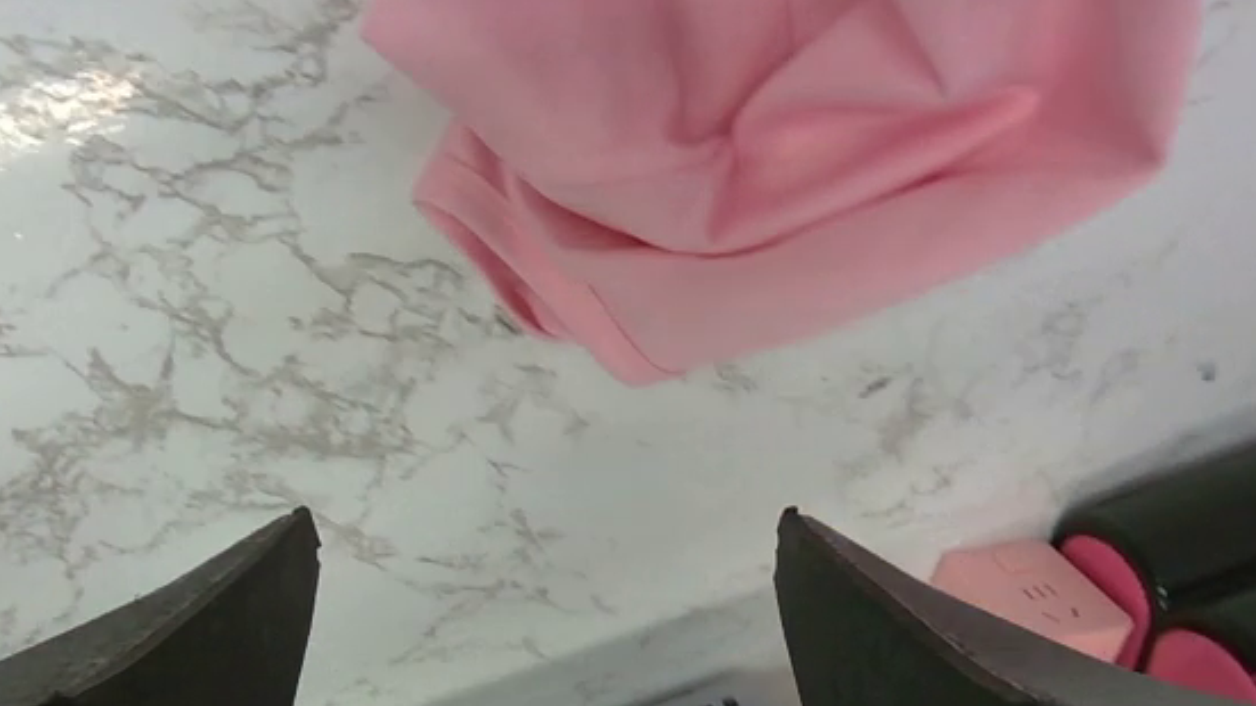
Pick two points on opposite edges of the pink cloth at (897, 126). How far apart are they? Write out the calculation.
True span ≈ 16.8 cm
Endpoints: (452, 126), (1172, 126)
Apparent span = 1172 - 452 = 720 px
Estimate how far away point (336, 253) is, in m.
0.252
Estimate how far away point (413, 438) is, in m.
0.293
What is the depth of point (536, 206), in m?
0.239
